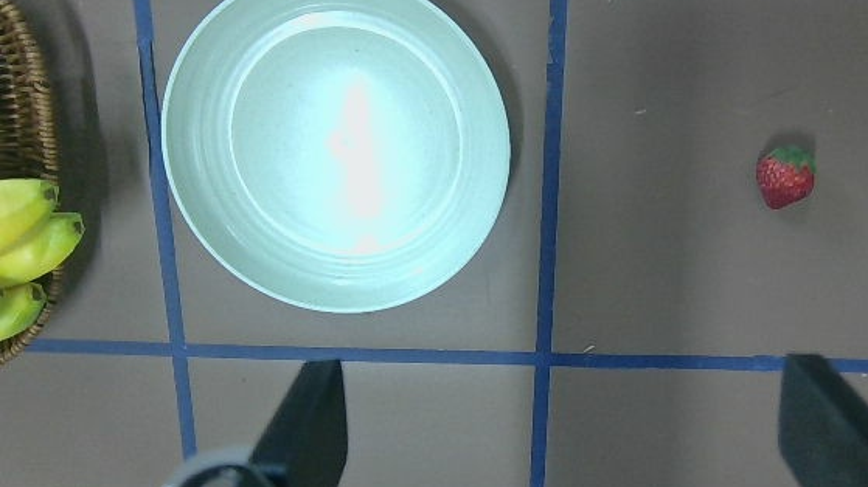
(1) For someone facing the lens head-on, which arm, right or left, could reach the small red strawberry at (784, 174) without crossing their body?
A: left
B: right
Solution: A
(2) Cutting the print down the middle and keeping only the right piece, would you still have most of the small red strawberry at (784, 174)?
A: yes
B: no
Solution: A
